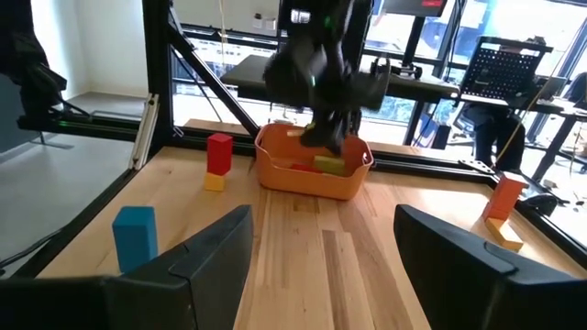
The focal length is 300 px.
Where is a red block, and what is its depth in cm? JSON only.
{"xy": [218, 140], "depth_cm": 46.9}
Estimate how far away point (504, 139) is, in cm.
240.1
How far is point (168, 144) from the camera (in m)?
0.62
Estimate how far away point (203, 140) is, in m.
0.63
